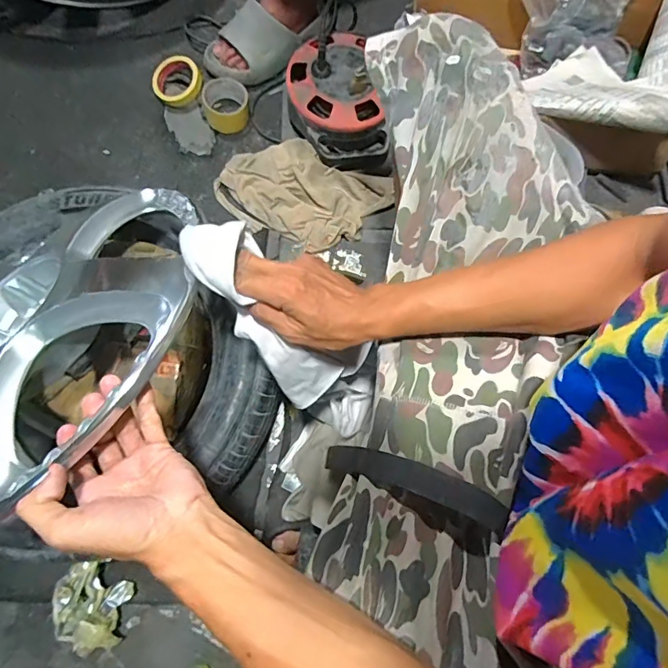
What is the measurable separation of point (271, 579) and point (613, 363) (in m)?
0.254

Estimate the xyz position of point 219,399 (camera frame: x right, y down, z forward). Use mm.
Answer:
(-147, 84, 589)

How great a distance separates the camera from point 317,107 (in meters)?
0.812

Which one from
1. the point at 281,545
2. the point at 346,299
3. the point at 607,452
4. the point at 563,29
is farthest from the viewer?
the point at 563,29

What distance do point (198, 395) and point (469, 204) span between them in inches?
16.35

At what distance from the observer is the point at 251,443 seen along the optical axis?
60.9 centimetres

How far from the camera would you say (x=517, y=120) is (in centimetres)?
42.5

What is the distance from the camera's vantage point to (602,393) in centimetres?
27.6

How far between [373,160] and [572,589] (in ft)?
2.492

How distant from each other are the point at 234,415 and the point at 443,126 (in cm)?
40.2

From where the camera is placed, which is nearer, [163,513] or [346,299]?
[163,513]

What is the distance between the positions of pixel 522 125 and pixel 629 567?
0.375 m

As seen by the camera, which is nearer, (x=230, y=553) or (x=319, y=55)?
(x=230, y=553)

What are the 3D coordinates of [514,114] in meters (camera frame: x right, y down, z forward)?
(0.168, -0.203, 0.425)

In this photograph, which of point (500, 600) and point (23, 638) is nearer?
point (500, 600)

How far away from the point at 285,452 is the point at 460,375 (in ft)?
1.308

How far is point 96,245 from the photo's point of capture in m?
0.509

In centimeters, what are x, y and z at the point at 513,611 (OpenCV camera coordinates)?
(10.7, 16.5, 27.3)

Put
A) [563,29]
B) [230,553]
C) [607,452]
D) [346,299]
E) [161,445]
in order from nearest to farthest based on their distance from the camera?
[607,452] < [230,553] < [161,445] < [346,299] < [563,29]

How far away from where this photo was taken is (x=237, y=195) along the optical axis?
83.3cm

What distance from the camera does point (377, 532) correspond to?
365 millimetres

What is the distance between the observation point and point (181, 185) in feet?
2.826

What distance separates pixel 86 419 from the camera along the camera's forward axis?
36.4cm
